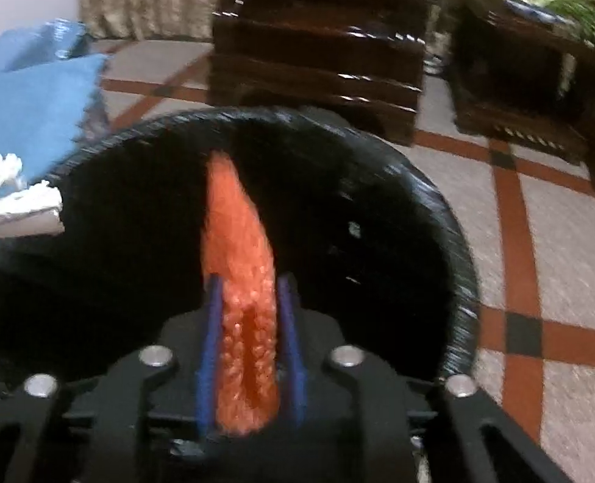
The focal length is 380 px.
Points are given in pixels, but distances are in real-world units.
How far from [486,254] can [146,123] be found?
877mm

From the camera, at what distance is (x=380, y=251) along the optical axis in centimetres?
28.6

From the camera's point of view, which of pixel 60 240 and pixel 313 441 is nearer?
pixel 313 441

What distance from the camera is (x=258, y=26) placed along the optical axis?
109.5cm

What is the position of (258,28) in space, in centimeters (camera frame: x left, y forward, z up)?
(11.5, 110.0, 71.0)

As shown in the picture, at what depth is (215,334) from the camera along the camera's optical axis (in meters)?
0.093

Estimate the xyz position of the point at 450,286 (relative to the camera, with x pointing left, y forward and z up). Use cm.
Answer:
(-9.1, 20.8, -2.8)

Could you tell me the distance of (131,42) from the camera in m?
1.976

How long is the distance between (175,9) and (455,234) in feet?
7.576

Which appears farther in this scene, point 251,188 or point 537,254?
point 537,254

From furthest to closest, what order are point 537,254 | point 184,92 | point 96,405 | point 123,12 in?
point 123,12, point 184,92, point 537,254, point 96,405

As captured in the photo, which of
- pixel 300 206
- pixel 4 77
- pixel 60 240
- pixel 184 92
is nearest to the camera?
pixel 60 240

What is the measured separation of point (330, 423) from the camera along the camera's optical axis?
71mm

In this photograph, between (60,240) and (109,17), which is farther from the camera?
(109,17)

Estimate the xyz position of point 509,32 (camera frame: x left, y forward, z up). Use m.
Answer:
(-0.775, 1.002, 0.687)

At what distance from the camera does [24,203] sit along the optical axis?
128 mm

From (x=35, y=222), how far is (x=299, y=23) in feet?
3.987

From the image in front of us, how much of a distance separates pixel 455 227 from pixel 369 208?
76mm

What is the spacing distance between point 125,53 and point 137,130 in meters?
2.022

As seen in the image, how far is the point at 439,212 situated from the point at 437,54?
1.730m

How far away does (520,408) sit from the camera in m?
0.609

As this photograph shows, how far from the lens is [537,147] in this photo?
1279mm

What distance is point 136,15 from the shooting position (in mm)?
1916
